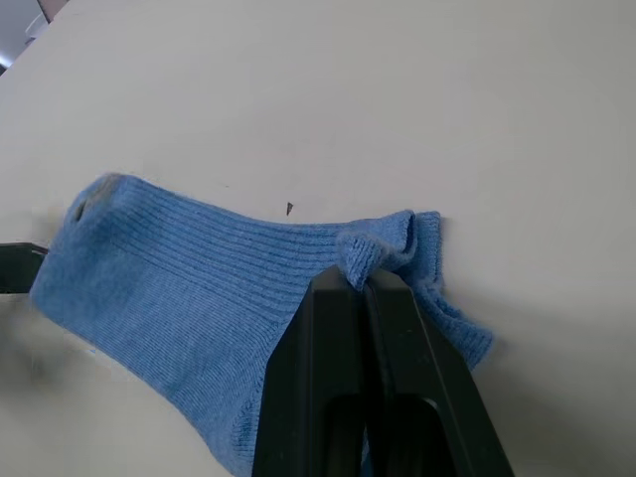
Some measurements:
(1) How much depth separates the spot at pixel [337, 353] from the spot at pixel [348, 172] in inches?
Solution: 4.2 inches farther.
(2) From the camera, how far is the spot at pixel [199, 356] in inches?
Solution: The camera is 5.5 inches from the spot at pixel [199, 356].
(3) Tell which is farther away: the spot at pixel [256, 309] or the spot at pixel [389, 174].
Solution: The spot at pixel [389, 174] is more distant.
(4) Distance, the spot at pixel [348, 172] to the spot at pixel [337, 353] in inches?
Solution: It's about 4.6 inches.
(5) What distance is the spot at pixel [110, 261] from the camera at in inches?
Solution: Roughly 7.3 inches from the viewpoint.
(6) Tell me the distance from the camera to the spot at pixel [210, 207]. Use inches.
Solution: That's 7.2 inches.
